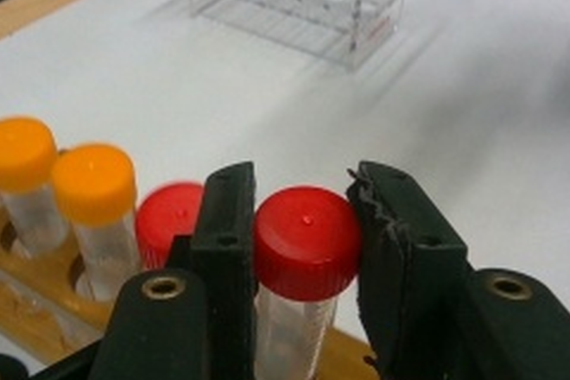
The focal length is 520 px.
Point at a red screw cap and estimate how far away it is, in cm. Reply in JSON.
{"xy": [307, 243], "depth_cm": 8.3}
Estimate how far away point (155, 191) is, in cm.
10.4
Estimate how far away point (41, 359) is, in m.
0.22
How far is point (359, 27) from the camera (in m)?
0.36
